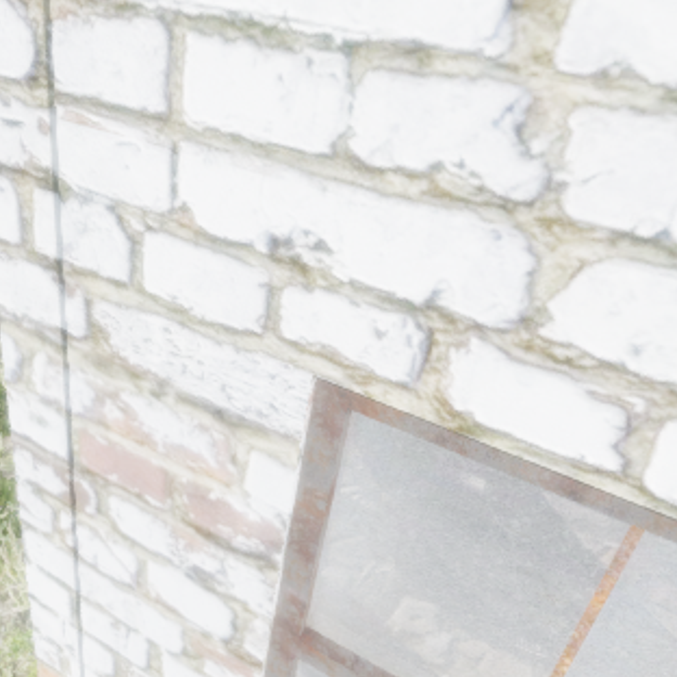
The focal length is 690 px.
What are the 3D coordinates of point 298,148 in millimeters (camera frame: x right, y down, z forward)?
(-90, -410, 1470)

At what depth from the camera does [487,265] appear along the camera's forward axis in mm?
1458

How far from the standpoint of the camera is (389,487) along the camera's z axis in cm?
640

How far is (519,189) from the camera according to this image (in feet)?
4.46

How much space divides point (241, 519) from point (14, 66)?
4.76ft

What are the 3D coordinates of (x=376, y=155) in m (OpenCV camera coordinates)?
(0.07, -0.38, 1.42)

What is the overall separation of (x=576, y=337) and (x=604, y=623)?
13.4 ft

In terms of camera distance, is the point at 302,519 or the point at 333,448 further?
the point at 302,519

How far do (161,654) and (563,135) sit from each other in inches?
93.7

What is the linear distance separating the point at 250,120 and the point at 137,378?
0.91 m

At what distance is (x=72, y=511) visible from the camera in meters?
2.51

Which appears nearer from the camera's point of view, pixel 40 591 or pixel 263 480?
pixel 263 480

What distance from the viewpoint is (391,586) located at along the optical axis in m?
5.17

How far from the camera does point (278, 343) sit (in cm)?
175

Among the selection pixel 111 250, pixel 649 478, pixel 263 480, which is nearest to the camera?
pixel 649 478

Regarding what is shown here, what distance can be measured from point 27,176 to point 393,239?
105cm

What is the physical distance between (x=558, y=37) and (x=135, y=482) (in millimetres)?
1779

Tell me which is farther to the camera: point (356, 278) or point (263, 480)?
point (263, 480)

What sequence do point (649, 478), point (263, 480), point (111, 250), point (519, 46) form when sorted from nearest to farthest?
point (519, 46) → point (649, 478) → point (111, 250) → point (263, 480)

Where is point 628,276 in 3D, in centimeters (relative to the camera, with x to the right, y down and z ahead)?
(51, -12, 138)

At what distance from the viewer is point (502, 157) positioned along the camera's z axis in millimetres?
1339

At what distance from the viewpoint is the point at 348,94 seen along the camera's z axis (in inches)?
54.1

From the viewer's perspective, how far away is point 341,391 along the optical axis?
5.92 feet
